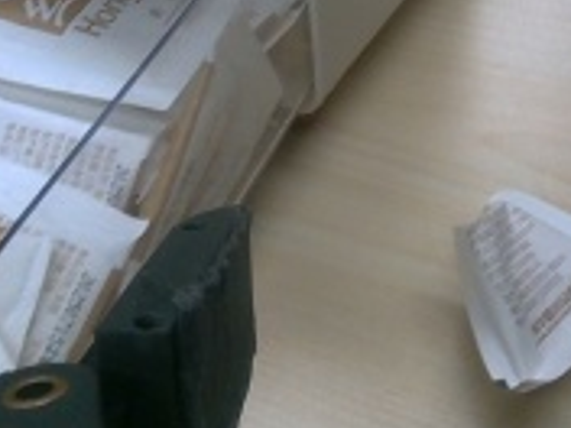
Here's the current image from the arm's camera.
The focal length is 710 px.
From the camera's point of view, which is nearer: the spot at pixel [309, 192] or the spot at pixel [34, 34]? Use a full sentence.
The nearer to the camera, of the spot at pixel [309, 192] and the spot at pixel [34, 34], is the spot at pixel [34, 34].
What depth does the camera see the spot at pixel [11, 364] at? Use a full sentence.
The distance from the camera to the spot at pixel [11, 364] is 130 millimeters.
Between the spot at pixel [335, 92] and the spot at pixel [368, 215], how far is it? Use a full sentence.
The spot at pixel [368, 215] and the spot at pixel [335, 92] sit about 55 millimeters from each other.
Compared to the spot at pixel [60, 76], how much farther from the lens is the spot at pixel [368, 215]? Use a full sentence.
Compared with the spot at pixel [60, 76], the spot at pixel [368, 215] is farther from the lens by 40 millimeters.
I'd like the distance from the camera to the spot at pixel [335, 92]. Use a full sentence.
The picture puts the spot at pixel [335, 92] at a depth of 231 millimeters.
Find the distance between the spot at pixel [34, 34] and the spot at pixel [326, 4]. Use a full sentence.
The spot at pixel [34, 34] and the spot at pixel [326, 4] are 68 millimeters apart.
